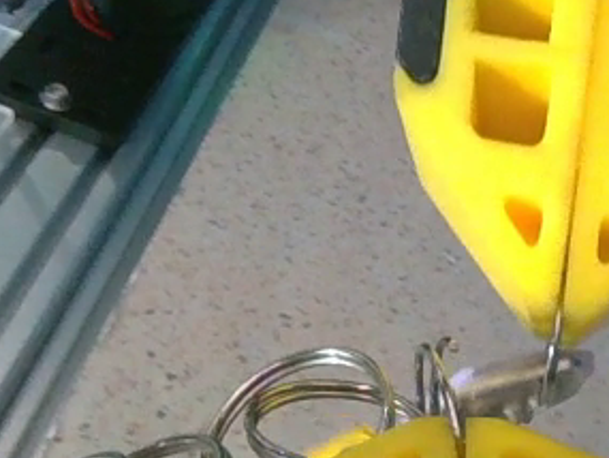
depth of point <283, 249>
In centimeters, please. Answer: The distance from the camera to point <283, 249> is 41.4 cm.
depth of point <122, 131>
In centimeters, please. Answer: The distance from the camera to point <122, 131> is 42.2 cm.
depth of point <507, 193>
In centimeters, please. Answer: The distance from the camera to point <507, 193> is 10.4 cm.
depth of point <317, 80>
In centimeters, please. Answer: The distance from the camera to point <317, 80> is 49.5 cm.
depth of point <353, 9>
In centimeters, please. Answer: The distance from the camera to point <353, 9> is 54.9 cm.
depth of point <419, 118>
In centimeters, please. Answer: The distance from the camera to point <419, 118> is 10.7 cm.
